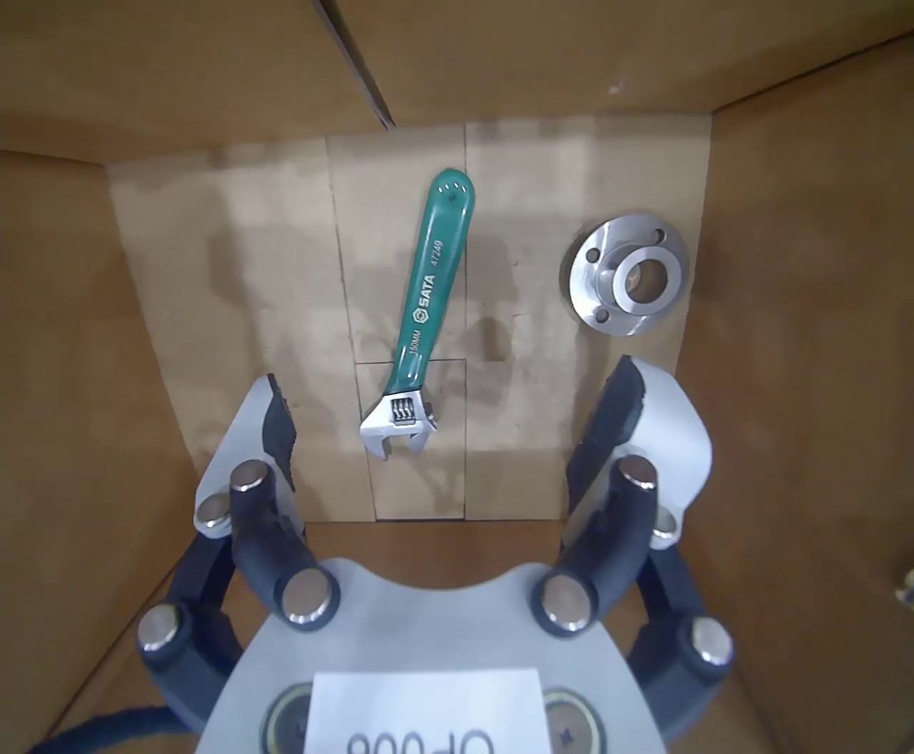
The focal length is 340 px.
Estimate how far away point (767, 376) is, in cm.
12.2
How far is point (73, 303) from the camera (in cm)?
14.2
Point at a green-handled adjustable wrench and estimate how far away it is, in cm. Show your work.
Location: (401, 412)
Edges: (395, 436), (470, 181)
Size in pixels = √((470 - 395)² + (436 - 181)²) = 266 px
True size ≈ 13.3 cm
Distance = focal length × true size / size in pixels = 340 × 13.3 / 266 = 17.0 cm
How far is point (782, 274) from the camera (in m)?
0.113
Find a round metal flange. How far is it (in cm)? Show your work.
Location: (617, 297)
Edges: (576, 313), (678, 234)
Size in pixels = √((678 - 576)² + (313 - 234)²) = 129 px
True size ≈ 5.7 cm
Distance = focal length × true size / size in pixels = 340 × 5.7 / 129 = 15.0 cm
